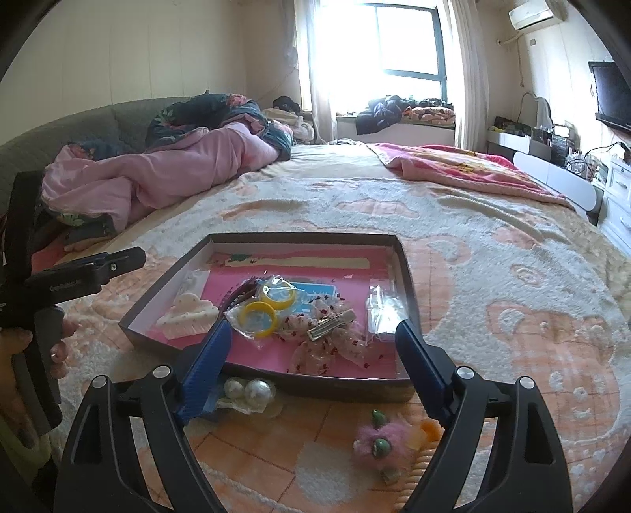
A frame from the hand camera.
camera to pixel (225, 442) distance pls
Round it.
Maybe 14 centimeters.
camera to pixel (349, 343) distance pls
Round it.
Maybe 19 centimeters.
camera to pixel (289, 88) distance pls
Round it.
Maybe 228 centimeters.
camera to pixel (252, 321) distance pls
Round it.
Maybe 23 centimeters.
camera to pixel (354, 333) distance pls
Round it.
Maybe 20 centimeters.
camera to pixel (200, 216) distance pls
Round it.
Maybe 56 centimeters.
